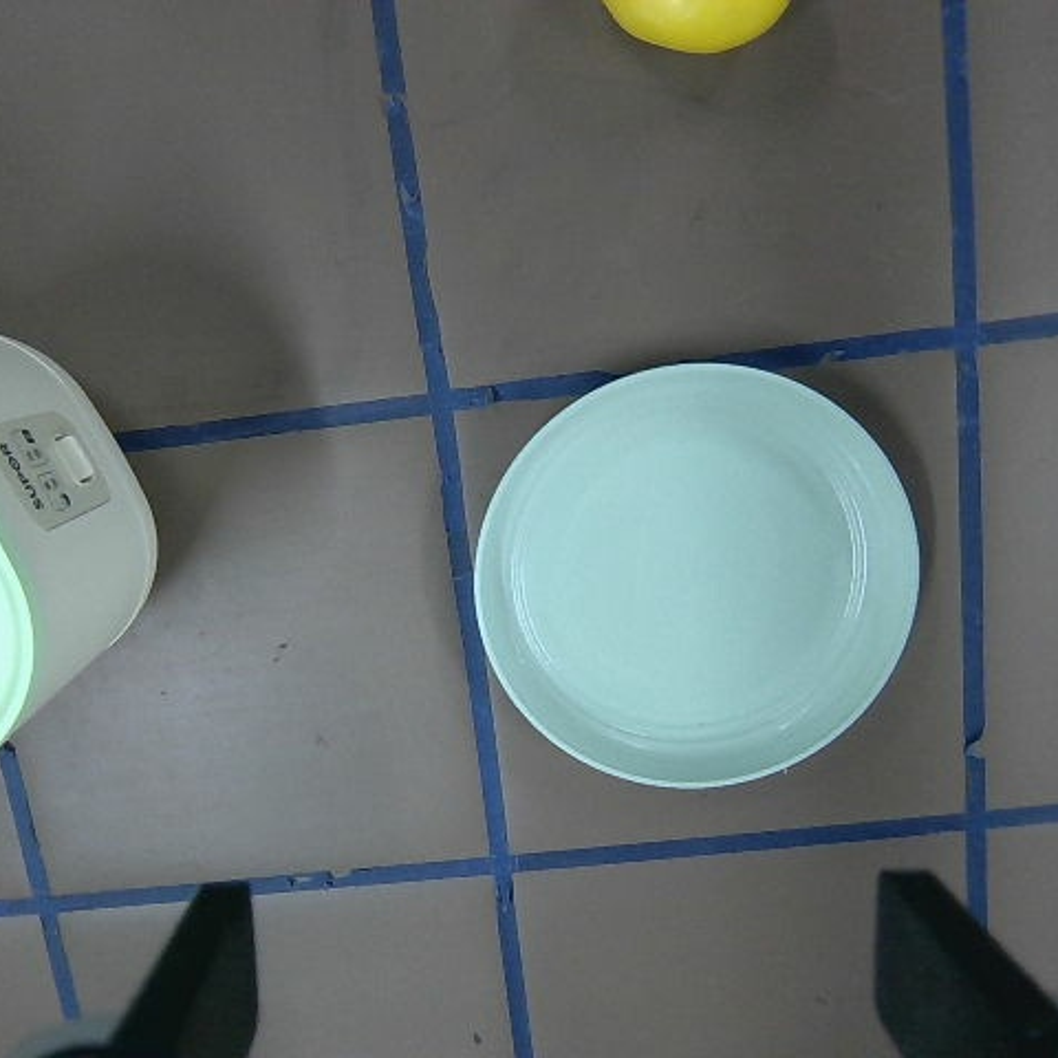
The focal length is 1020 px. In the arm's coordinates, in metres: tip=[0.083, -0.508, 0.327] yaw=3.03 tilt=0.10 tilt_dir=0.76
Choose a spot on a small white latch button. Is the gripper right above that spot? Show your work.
Small white latch button: at (73, 461)
Spot straight below the gripper: (553, 538)
Gap right in the picture ≈ -0.193 m
Gap up in the picture ≈ 0.046 m
Picture right, in the arm's axes = (cos(yaw), sin(yaw)) = (cos(3.03), sin(3.03)) = (-0.994, 0.111)
Picture up, in the arm's axes = (-sin(yaw), cos(yaw)) = (-0.111, -0.994)
Move = gap right * picture right + gap up * picture up = -0.193 * (-0.994, 0.111) + 0.046 * (-0.111, -0.994) = (0.187, -0.067) m
Goal = tip + move = (0.083, -0.508) + (0.187, -0.067) = (0.270, -0.575) m
Distance to move = sqrt(0.187^2 + (-0.067)^2) = 0.199 m
Lined up (within 0.02 m)? 0.199 >= 0.02, so no
